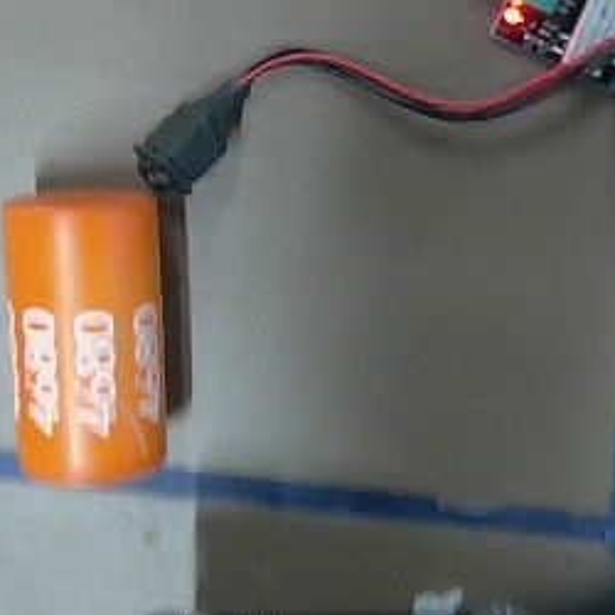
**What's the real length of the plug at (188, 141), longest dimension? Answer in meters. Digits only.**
0.042

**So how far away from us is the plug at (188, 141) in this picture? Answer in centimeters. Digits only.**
34.2

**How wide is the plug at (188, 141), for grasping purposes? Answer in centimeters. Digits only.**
2.0

